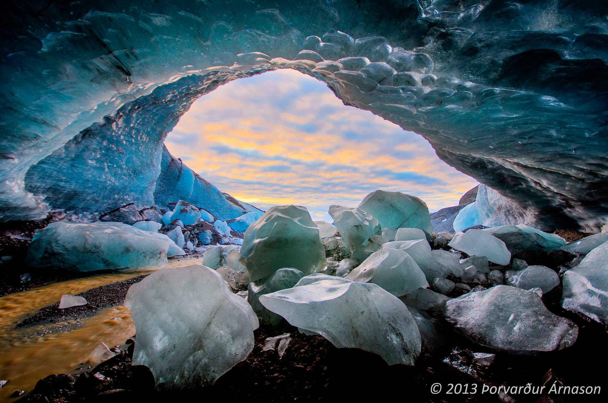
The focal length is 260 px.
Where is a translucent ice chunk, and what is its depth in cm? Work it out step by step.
Location: (349, 315)
Edge pixels: (261, 296), (420, 340)
Apparent size = sqrt((420 - 261)**2 + (340 - 296)**2) = 165 px
Real size ~ 90.0 cm
Depth = focal length * real size / apparent size = 260 * 90.0 / 165 = 141.8 cm
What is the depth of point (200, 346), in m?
1.41
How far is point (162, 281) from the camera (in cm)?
154.2
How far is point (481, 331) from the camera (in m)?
1.47
